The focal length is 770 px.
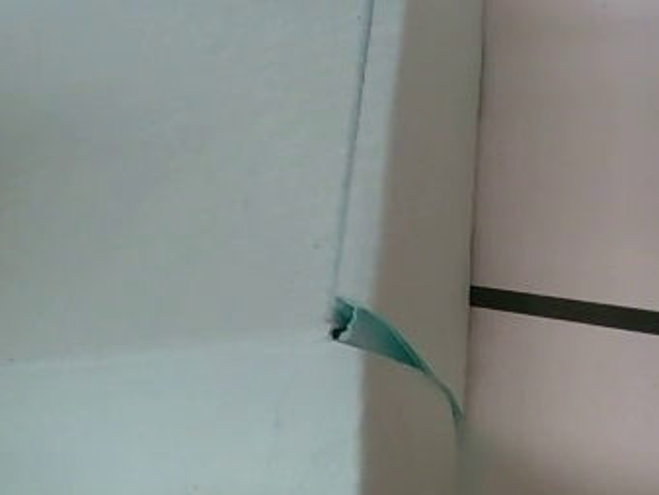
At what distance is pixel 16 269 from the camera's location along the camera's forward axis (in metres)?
0.130

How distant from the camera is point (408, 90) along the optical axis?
0.114 metres

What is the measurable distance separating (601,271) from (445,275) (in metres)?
0.028

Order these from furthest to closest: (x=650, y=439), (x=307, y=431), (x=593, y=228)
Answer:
(x=593, y=228) > (x=650, y=439) > (x=307, y=431)

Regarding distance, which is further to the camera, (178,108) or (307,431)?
(178,108)

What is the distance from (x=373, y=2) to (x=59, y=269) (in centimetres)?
6.4

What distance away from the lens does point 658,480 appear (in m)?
0.108

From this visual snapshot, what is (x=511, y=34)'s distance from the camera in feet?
0.537

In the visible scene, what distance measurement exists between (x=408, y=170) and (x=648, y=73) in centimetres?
6.2

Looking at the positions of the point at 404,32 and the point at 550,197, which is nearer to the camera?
the point at 404,32

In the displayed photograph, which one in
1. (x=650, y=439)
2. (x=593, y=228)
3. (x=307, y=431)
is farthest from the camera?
(x=593, y=228)

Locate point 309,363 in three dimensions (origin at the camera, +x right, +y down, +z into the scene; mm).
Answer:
(-3, 14, 94)

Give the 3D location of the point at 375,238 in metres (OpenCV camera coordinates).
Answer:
(0.006, -0.001, 0.099)

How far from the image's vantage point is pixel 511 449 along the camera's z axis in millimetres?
119

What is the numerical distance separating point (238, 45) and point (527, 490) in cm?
8.3

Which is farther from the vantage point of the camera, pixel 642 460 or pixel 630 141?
pixel 630 141

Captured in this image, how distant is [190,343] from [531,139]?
0.260 feet

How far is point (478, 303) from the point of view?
0.443ft

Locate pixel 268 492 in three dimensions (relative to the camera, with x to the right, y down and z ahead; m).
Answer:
(-0.007, 0.029, 0.089)

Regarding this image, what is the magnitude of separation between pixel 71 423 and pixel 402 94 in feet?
0.219

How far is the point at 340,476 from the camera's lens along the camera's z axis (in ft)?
0.283

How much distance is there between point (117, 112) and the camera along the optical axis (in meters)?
0.135

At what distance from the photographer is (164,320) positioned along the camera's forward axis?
0.355ft
